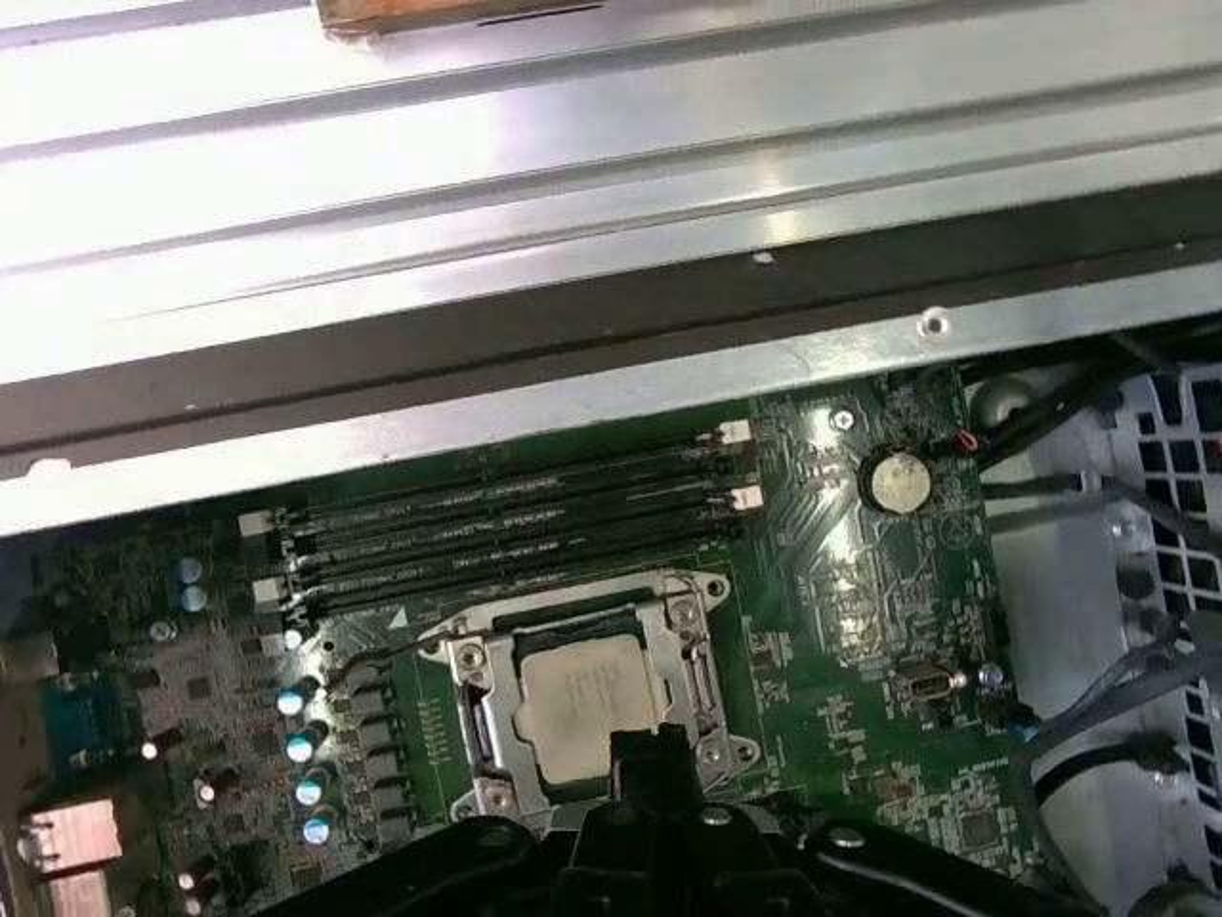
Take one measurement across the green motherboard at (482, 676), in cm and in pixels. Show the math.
Actual span ≈ 30.3 cm
Endpoints: (48, 725), (1003, 619)
Apparent span = √((1003 − 48)² + (725 − 619)²) = 961 px
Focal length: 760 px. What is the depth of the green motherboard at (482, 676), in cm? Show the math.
Depth = focal length × actual span / apparent span = 760 × 30.3 / 961 = 24.0 cm
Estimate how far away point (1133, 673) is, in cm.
22.3
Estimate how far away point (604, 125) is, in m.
0.271
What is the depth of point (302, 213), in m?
0.265
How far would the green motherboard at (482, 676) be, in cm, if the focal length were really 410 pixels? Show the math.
Depth = focal length × actual span / apparent span = 410 × 30.3 / 961 = 12.9 cm
